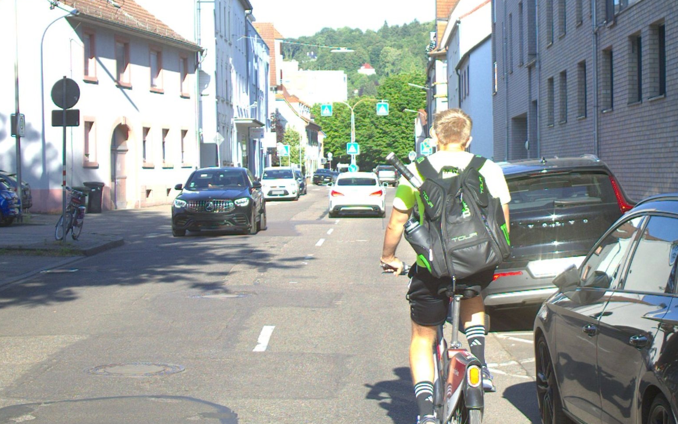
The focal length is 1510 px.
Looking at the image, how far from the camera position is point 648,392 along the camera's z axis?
21.6 ft

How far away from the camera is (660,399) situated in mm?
6587

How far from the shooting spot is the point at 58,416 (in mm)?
9688

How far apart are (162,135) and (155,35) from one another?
3.98 metres

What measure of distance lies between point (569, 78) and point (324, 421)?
98.7 feet

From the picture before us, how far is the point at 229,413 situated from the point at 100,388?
148 centimetres

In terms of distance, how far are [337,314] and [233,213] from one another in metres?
18.6

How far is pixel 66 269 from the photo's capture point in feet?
78.5

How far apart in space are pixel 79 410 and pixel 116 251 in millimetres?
19348

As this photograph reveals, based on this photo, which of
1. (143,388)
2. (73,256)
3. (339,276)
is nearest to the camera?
(143,388)

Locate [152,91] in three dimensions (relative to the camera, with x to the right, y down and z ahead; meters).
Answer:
(-7.17, -4.62, 58.21)

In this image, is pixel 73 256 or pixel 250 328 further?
pixel 73 256

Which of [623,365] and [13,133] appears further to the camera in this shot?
[13,133]

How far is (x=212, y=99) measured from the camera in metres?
68.1

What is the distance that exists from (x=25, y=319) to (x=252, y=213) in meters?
18.9

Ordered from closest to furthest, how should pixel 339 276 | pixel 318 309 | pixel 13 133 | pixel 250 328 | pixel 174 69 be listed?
pixel 250 328 → pixel 318 309 → pixel 339 276 → pixel 13 133 → pixel 174 69

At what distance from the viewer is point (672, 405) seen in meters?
6.44

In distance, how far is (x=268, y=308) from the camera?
17.1m

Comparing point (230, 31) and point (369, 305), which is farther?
point (230, 31)

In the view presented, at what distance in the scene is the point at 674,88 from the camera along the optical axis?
2560 cm

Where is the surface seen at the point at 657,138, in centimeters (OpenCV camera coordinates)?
(554, -127, 2631)

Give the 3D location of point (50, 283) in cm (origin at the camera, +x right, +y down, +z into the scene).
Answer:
(-407, 101, 2131)

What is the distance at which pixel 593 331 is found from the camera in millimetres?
6595
